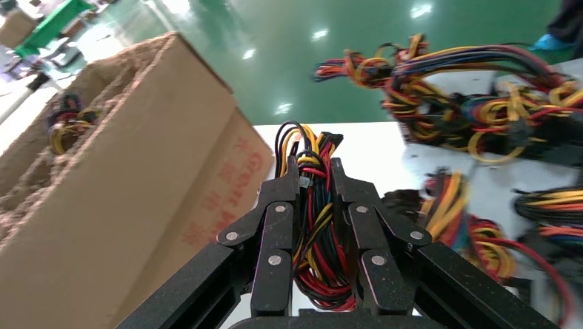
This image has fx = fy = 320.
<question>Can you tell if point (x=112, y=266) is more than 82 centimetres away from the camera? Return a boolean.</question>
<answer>False</answer>
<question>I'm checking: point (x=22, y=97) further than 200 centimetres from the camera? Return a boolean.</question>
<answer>False</answer>
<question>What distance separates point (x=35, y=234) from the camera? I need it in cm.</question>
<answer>30.4 centimetres.</answer>
